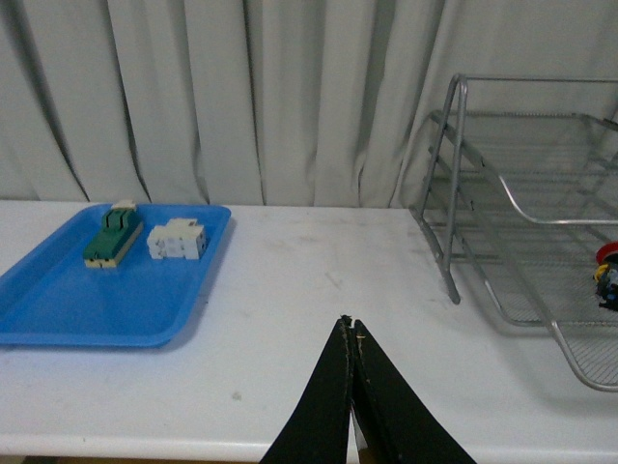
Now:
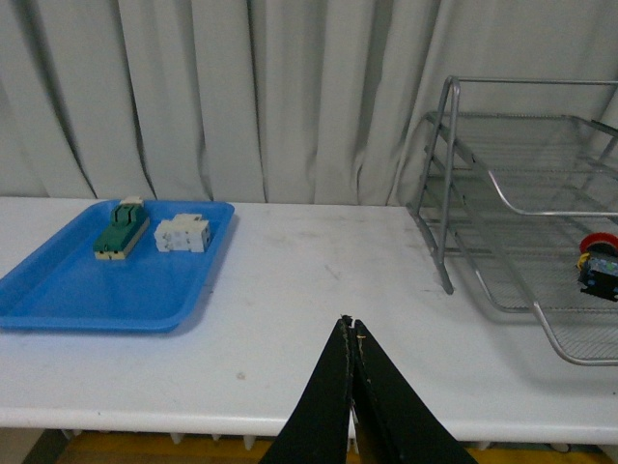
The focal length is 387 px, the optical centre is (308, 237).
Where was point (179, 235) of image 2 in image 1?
[172, 241]
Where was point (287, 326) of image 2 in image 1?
[285, 340]
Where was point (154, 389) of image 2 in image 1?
[144, 411]
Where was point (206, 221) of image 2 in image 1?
[201, 226]
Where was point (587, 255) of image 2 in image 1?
[606, 267]
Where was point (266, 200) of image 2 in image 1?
[265, 203]
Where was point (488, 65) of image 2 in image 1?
[495, 62]
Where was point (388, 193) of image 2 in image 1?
[391, 195]
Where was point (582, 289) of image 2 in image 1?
[601, 303]
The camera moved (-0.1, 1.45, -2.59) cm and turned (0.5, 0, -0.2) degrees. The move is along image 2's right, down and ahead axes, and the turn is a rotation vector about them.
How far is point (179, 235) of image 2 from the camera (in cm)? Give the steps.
Same point in image 1: (172, 241)
Lens distortion: small
Corrected for the turn = (172, 241) rotated by (-0.5, 0, 0.2) degrees = (172, 244)
Shift in y = 244 − 235 = 9 px, too small to triangulate
Depth ≈ 58.6 cm
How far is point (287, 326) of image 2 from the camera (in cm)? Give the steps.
Same point in image 1: (285, 340)
Lens distortion: small
Corrected for the turn = (285, 340) rotated by (-0.5, 0, 0.2) degrees = (285, 344)
Shift in y = 344 − 326 = 18 px
Pixels from centre = 344 − 237 = 107 px
Depth = (focal length × move down − pixels from centre × move ahead) ÷ shift = (387 × 1.45 − 107 × (-2.59)) ÷ 18 = (561.15 − (-277.13)) ÷ 18 = 838.28 ÷ 18 = 46.6 cm
